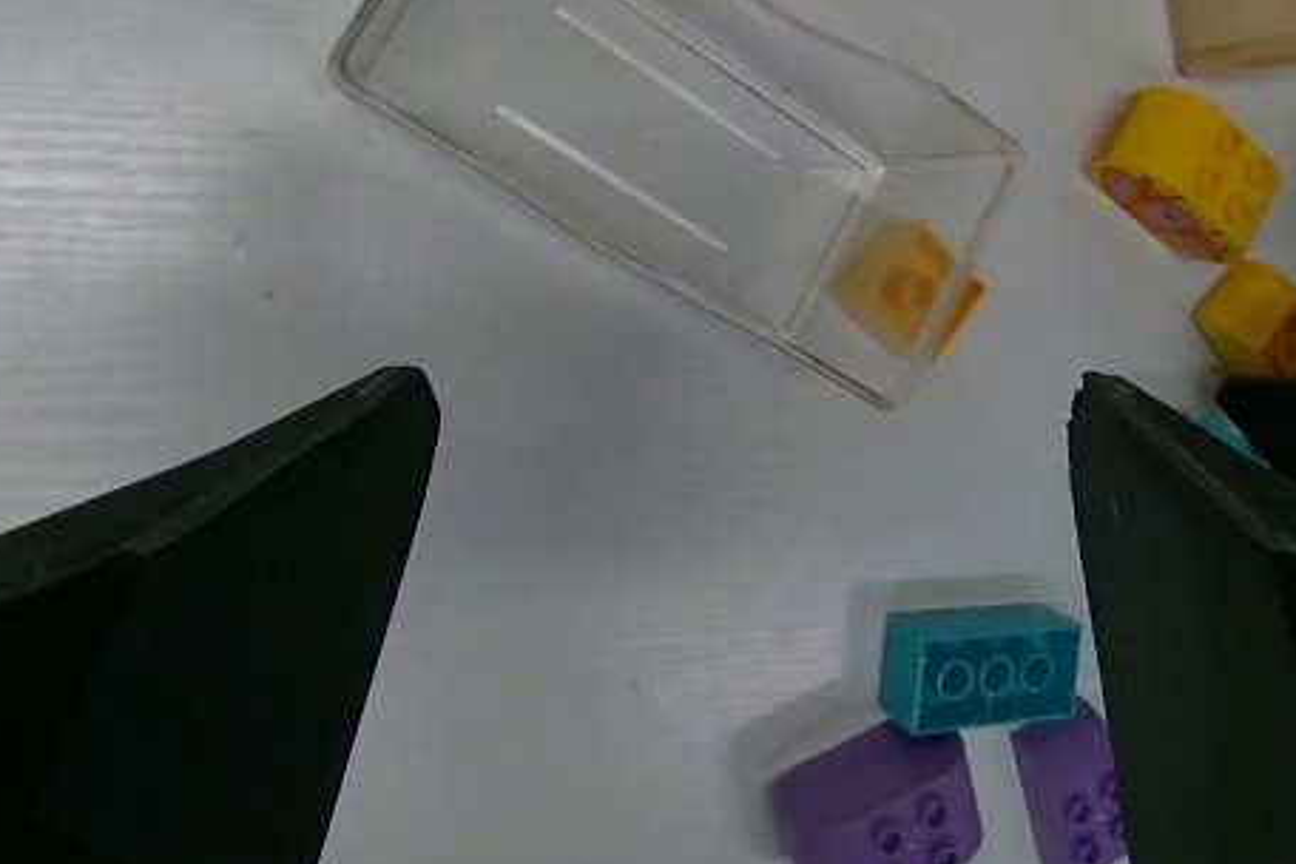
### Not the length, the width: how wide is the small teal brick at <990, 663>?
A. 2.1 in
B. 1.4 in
B. 1.4 in

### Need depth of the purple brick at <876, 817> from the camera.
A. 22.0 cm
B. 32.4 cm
B. 32.4 cm

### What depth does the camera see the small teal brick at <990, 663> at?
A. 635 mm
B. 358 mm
B. 358 mm

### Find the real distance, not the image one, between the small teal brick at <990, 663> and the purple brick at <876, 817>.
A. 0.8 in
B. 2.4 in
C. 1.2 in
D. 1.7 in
B. 2.4 in

